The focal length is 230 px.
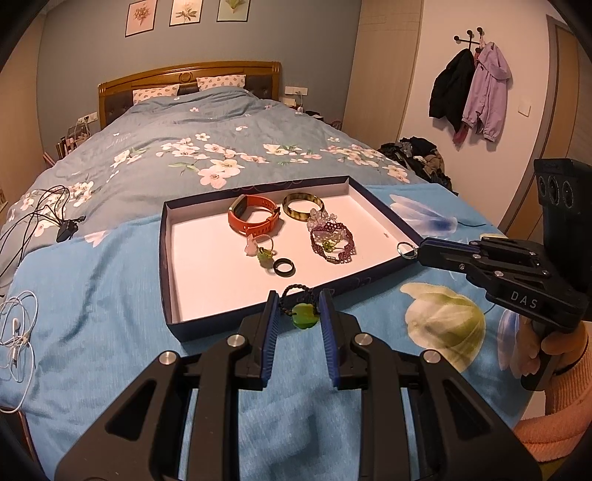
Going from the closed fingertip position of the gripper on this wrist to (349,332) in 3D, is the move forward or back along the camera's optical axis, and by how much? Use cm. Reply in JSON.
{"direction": "back", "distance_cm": 4.4}

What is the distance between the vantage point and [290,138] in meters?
0.950

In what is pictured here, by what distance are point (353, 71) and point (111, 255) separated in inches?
109.17

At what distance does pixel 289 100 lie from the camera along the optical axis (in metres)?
2.075

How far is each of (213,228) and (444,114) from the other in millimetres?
1730

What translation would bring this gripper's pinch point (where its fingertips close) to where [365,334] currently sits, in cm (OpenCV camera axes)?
(2.6, 0.3, -5.0)

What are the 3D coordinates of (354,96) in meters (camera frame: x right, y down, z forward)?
(0.635, -1.604, 2.154)

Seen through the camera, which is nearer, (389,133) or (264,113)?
(264,113)

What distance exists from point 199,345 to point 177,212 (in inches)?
7.38

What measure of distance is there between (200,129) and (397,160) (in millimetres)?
1405

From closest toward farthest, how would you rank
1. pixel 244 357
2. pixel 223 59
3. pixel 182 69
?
pixel 244 357 → pixel 182 69 → pixel 223 59

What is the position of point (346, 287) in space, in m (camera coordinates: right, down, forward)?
(0.048, 0.048, 0.219)

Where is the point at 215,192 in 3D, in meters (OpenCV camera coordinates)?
(-0.112, -0.063, 0.293)

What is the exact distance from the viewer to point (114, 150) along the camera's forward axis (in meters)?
0.657

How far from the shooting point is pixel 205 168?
517 millimetres

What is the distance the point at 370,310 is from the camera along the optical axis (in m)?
0.213

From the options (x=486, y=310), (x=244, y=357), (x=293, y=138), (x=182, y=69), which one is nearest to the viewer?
(x=244, y=357)

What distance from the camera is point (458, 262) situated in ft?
0.443

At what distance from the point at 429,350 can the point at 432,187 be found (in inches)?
21.76

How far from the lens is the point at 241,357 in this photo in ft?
0.242

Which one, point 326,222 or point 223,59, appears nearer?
point 326,222

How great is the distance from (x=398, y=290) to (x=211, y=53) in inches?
92.13

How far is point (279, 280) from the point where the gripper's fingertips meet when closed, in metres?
0.103

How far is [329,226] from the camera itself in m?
0.290

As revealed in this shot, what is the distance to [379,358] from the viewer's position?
67 millimetres

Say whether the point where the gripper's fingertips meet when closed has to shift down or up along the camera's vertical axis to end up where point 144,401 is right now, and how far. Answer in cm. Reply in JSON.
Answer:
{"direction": "down", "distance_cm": 1.7}
